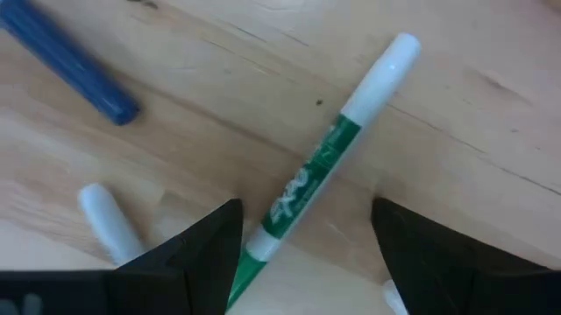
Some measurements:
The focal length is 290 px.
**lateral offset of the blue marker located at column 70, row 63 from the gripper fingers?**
left: 0.078 m

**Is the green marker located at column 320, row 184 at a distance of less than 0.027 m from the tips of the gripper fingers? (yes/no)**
yes

